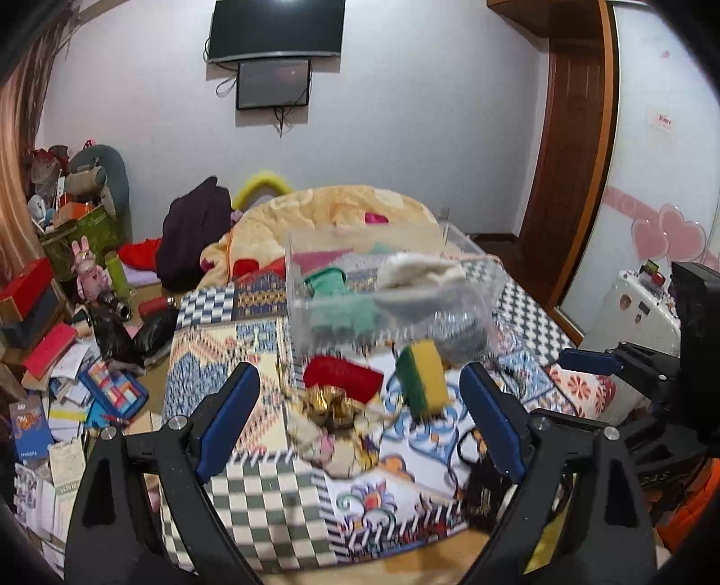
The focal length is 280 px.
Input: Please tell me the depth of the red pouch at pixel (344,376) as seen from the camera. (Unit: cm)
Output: 23.5 cm.
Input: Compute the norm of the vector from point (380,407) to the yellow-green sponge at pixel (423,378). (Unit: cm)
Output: Somewhere around 4.6 cm.
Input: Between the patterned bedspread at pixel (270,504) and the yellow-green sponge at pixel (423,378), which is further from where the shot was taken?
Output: That would be the yellow-green sponge.
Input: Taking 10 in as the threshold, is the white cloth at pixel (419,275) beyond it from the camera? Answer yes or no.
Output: Yes
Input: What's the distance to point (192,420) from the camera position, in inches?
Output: It's about 2.7 in away.
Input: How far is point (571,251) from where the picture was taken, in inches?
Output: It's about 45.5 in away.
